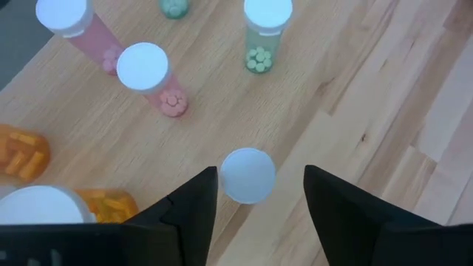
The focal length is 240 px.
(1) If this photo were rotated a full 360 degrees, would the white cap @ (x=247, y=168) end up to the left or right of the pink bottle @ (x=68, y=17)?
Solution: Right.
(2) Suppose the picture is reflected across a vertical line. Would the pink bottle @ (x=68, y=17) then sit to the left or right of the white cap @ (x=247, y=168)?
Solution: Right.
